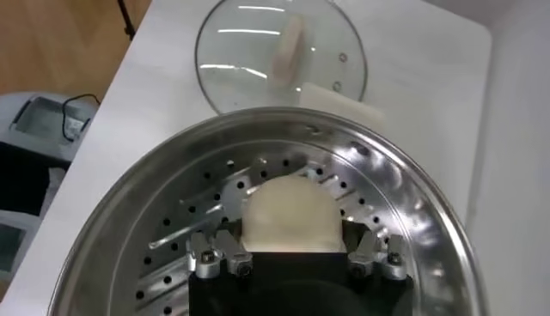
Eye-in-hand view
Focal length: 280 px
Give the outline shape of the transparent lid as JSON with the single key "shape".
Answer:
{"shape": "round"}
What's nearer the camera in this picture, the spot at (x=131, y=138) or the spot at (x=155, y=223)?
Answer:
the spot at (x=155, y=223)
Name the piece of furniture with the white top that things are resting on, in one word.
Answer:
Table
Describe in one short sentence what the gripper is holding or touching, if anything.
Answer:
The gripper appears to be holding or touching a smooth, rounded, off-white object.
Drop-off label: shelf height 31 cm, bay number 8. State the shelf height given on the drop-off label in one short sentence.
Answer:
The shelf height on the label is 31 cm.
